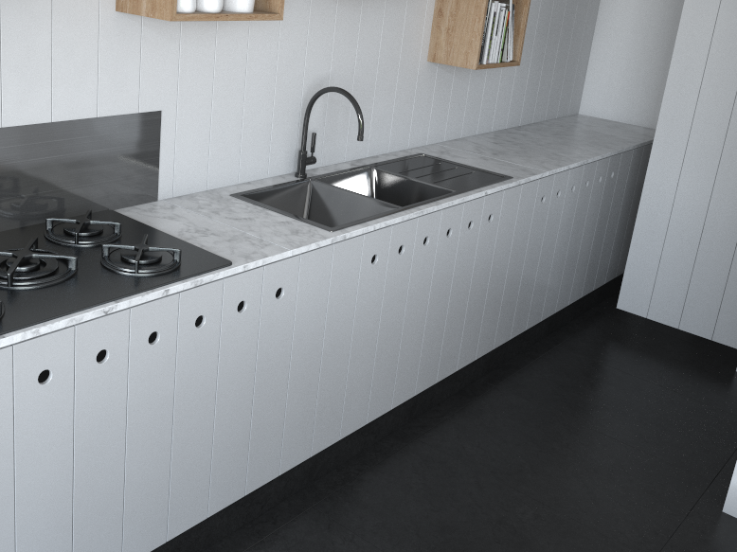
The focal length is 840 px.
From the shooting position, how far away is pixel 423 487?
116 inches

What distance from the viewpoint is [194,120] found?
8.78ft

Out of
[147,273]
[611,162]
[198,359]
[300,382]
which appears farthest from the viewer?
[611,162]

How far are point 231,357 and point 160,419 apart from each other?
0.26 meters

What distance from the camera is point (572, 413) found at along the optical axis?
11.7 feet

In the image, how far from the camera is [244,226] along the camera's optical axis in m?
2.52

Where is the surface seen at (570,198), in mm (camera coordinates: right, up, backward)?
(923, 361, -3936)

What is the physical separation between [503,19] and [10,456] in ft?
8.97

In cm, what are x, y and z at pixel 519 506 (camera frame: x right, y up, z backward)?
(50, -76, -293)

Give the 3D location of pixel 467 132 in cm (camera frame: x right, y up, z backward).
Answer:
(48, 71, -415)

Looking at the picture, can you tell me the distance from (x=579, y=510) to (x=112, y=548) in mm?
1568

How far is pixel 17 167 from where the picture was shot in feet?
7.23

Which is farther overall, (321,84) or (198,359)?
(321,84)

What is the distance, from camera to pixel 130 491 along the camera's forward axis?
2.15 metres

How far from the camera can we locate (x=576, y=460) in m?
3.24

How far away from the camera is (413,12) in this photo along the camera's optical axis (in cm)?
347

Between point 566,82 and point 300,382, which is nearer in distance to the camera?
point 300,382

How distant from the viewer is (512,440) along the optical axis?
3303 mm

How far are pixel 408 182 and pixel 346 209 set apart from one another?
41 centimetres

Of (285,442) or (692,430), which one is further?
(692,430)

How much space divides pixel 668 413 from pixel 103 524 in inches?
96.8

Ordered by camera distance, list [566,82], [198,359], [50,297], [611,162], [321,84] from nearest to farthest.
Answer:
[50,297] < [198,359] < [321,84] < [611,162] < [566,82]

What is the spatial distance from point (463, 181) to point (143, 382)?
66.9 inches
